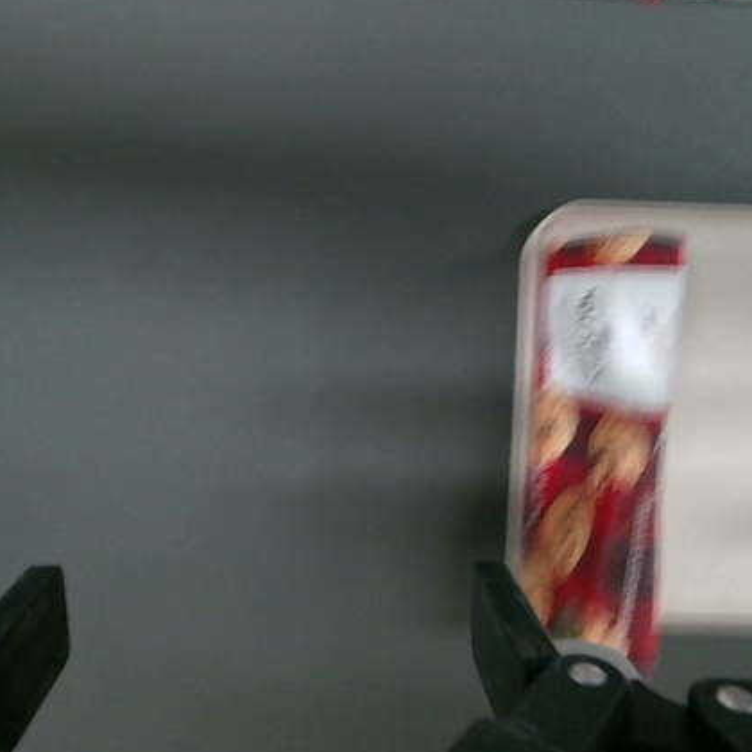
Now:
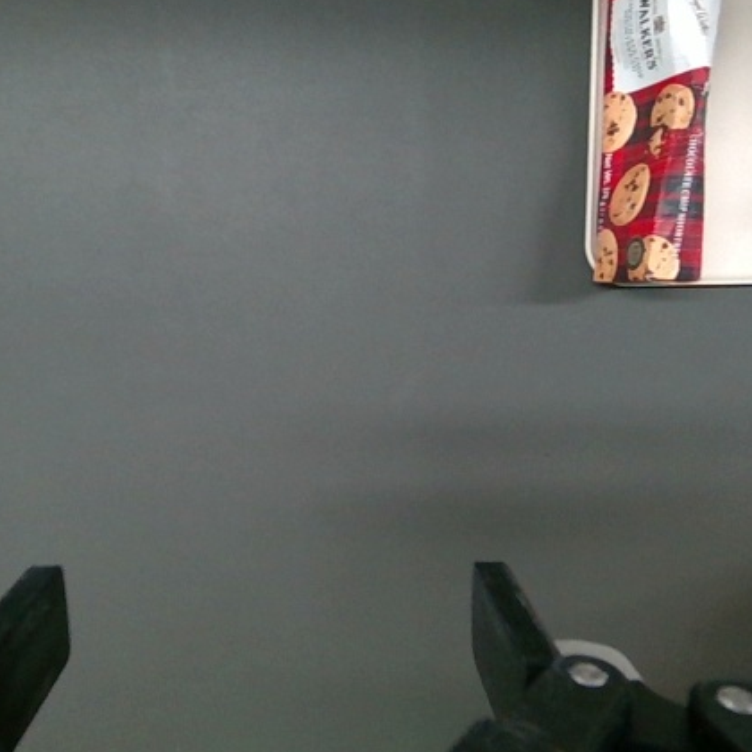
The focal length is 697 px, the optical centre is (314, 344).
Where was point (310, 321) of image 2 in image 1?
[163, 654]
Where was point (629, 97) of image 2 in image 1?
[566, 401]
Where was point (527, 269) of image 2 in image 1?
[442, 595]
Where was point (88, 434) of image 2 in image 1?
out of view
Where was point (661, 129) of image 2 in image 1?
[606, 460]
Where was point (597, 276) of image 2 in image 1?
hidden
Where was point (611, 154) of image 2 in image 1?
[544, 463]
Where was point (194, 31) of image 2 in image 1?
[19, 285]
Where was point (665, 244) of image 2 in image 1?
[611, 621]
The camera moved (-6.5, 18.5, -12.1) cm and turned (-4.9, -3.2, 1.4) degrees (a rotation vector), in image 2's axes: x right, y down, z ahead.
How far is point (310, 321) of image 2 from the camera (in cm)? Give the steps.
In image 1: (163, 654)
Lens distortion: small
Corrected for the turn = (163, 654) rotated by (4.9, 3.2, -1.4) degrees = (214, 585)
Shift in y = 585 − 321 = 264 px
Pixels from centre = 585 − 344 = 241 px
Depth = (focal length × move down − pixels from centre × move ahead) ÷ shift = (697 × 18.5 − 241 × (-12.1)) ÷ 264 = (12894.5 − (-2916.1)) ÷ 264 = 15810.6 ÷ 264 = 59.9 cm
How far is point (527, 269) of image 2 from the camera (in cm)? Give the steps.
In image 1: (442, 595)
Lens distortion: small
Corrected for the turn = (442, 595) rotated by (4.9, 3.2, -1.4) degrees = (484, 528)
Shift in y = 528 − 269 = 259 px
Pixels from centre = 528 − 344 = 184 px
Depth = (focal length × move down − pixels from centre × move ahead) ÷ shift = (697 × 18.5 − 184 × (-12.1)) ÷ 259 = (12894.5 − (-2226.4)) ÷ 259 = 15120.9 ÷ 259 = 58.4 cm
